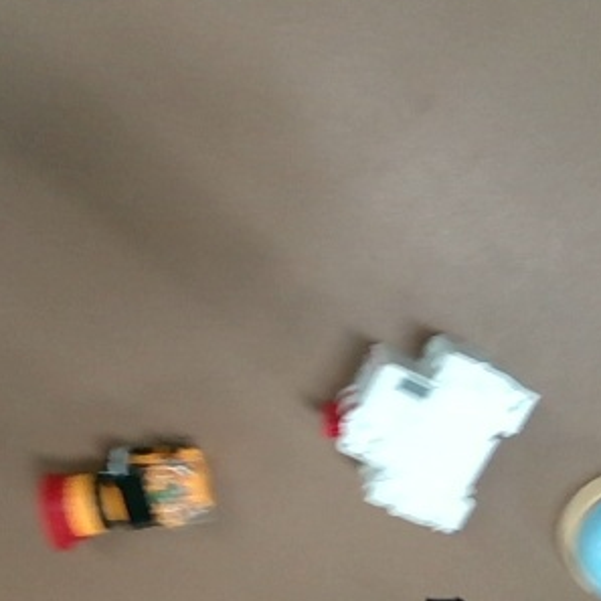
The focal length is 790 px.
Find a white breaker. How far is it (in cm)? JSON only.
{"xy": [423, 421], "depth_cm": 33.9}
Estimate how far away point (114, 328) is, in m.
0.372
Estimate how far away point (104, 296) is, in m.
0.368
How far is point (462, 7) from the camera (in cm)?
32.8
